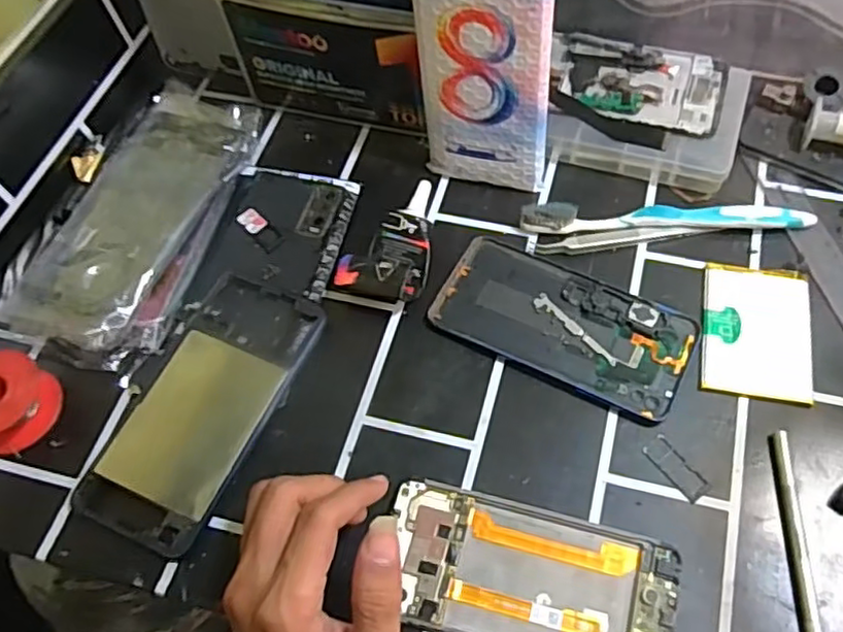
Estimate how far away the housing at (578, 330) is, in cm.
41.3
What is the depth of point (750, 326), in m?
0.403
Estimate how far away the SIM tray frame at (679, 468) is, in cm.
36.8
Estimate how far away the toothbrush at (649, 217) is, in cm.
44.1
